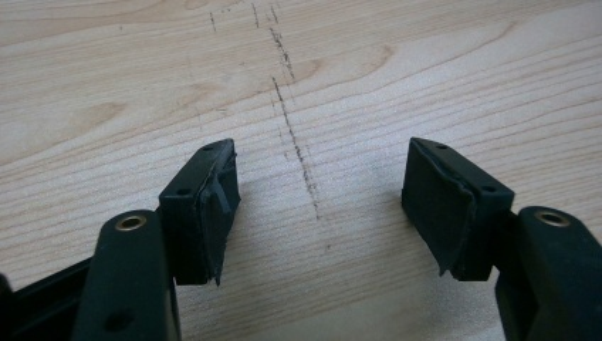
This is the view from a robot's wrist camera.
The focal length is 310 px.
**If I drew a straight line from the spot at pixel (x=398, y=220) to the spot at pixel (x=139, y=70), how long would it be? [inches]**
About 5.0 inches.

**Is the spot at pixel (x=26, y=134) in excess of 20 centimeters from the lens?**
No

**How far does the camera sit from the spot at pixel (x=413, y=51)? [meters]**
It's roughly 0.145 meters from the lens.

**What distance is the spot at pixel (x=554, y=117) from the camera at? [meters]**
Roughly 0.130 meters.

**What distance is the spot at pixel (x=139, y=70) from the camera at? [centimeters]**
Close to 13.8 centimeters.

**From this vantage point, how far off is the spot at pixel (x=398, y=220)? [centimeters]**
The camera is 10.9 centimeters from the spot at pixel (x=398, y=220).

